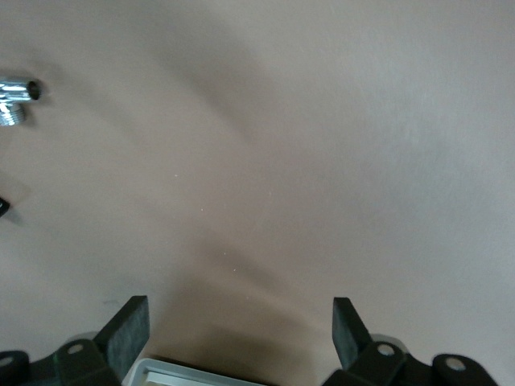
Q1. Is the gripper more to the left than the chrome fitting at <16, 96> is?
1: No
2: Yes
A1. 1

Q2. how far in front of the tool tip is the chrome fitting at <16, 96>, along the approach
1: 3.4 inches
2: 14.8 inches
3: 30.9 inches
4: 7.1 inches
A2. 1

Q3. How much higher or lower than the tool line is the chrome fitting at <16, 96>, as seen by the wrist camera?
1: 5.2 inches up
2: 5.2 inches down
A3. 1

